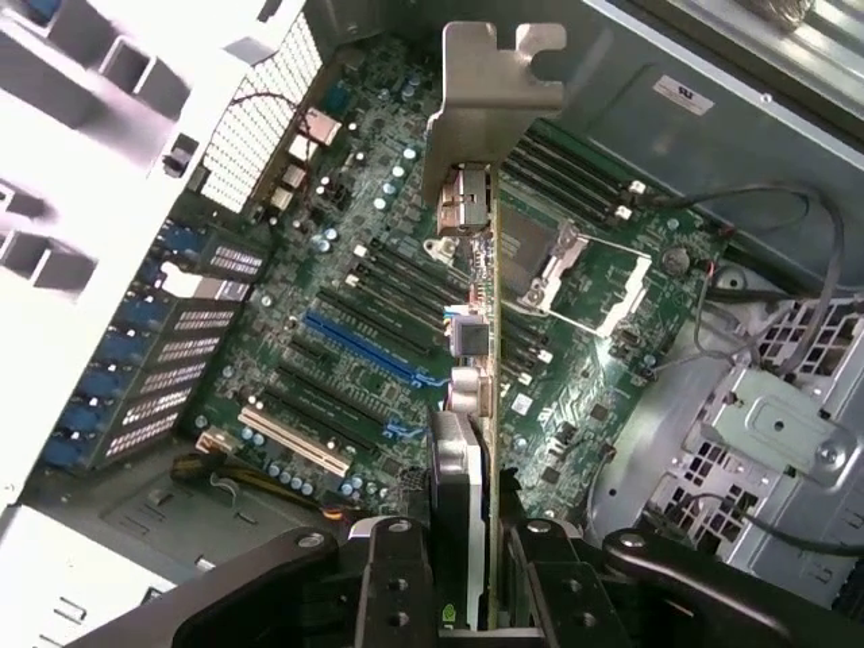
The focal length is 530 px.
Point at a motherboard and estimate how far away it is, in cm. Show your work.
Pixel: (328, 378)
Edges: (246, 214), (625, 420)
Apparent size = √((625 − 246)² + (420 − 214)²) = 431 px
True size ≈ 30.5 cm
Depth = focal length × true size / apparent size = 530 × 30.5 / 431 = 37.5 cm
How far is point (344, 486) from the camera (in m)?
0.379
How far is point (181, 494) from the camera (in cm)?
31.6
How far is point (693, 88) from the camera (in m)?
0.265
